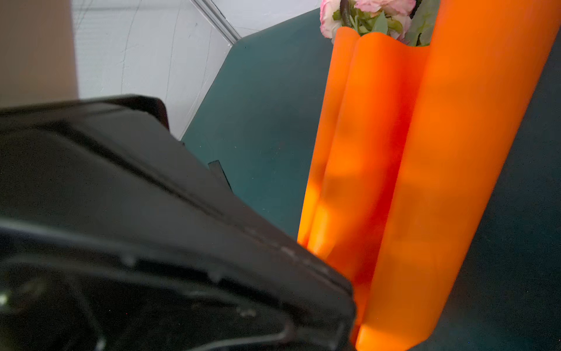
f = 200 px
Estimate the camera's range to the spot at pixel x=215, y=98.
A: 22in
B: 15in
C: 10in
Answer: A
Is the spot at pixel x=273, y=145 nearer to the camera than the spot at pixel x=216, y=61, or the other way round?
A: the spot at pixel x=273, y=145
B: the spot at pixel x=216, y=61
Answer: A
dist the spot at pixel x=245, y=115 to the spot at pixel x=216, y=61?
A: 13in
B: 26in
C: 50in
Answer: A
What is the distance between the camera and the spot at pixel x=164, y=25?
A: 21in
B: 79in
C: 51in
D: 32in
Answer: A
depth of the spot at pixel x=276, y=68
A: 10in
B: 17in
C: 28in
D: 6in
Answer: B
How far from the camera would you say the spot at pixel x=245, y=115 is?
A: 17in
B: 9in
C: 56in
D: 30in
Answer: A
Please report the distance between the lens and the spot at pixel x=124, y=80.
A: 20in
B: 9in
C: 41in
Answer: A
Straight-line distance, the spot at pixel x=124, y=80 to the spot at pixel x=273, y=145?
A: 6in
B: 11in
C: 18in
D: 31in
Answer: C
